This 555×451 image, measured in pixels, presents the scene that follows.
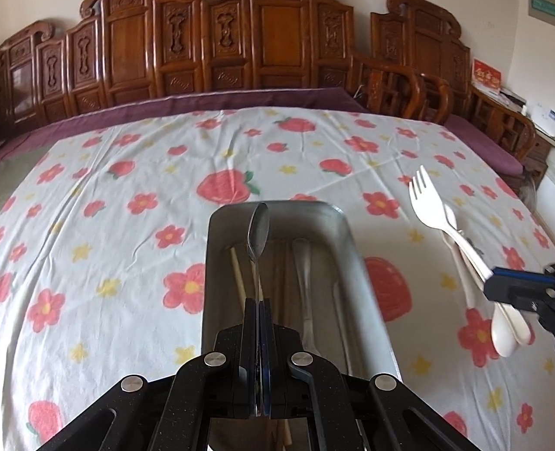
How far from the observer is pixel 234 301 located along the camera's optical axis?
227mm

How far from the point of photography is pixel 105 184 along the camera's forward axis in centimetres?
35.0

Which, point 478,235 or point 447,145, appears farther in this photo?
point 447,145

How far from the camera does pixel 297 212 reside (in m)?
0.26

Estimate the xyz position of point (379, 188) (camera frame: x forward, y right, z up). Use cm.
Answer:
(37.1, 15.1, 5.5)

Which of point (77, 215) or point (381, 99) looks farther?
point (381, 99)

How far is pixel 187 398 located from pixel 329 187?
0.33 metres

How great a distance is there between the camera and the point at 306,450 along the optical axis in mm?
138

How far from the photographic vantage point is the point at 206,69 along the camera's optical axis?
39.69 inches

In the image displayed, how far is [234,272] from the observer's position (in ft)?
0.81

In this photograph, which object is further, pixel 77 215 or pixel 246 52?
pixel 246 52

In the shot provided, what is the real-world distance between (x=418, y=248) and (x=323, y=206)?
141mm

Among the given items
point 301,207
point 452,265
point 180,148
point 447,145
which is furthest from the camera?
point 447,145

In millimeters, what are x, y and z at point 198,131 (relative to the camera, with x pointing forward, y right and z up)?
(479, -150, 185)

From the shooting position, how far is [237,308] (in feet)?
0.73

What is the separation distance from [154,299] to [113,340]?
5.6 centimetres

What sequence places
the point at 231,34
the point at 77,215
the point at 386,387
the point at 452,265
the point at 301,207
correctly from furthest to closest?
the point at 231,34 → the point at 77,215 → the point at 452,265 → the point at 301,207 → the point at 386,387

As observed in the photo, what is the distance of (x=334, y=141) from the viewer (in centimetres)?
47.0

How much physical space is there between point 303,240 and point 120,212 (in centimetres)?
23.6

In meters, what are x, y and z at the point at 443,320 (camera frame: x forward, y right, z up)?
(0.221, 0.171, -0.092)

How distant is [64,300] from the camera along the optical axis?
205mm

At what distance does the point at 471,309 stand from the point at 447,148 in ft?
1.48

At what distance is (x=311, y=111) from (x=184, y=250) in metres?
0.46
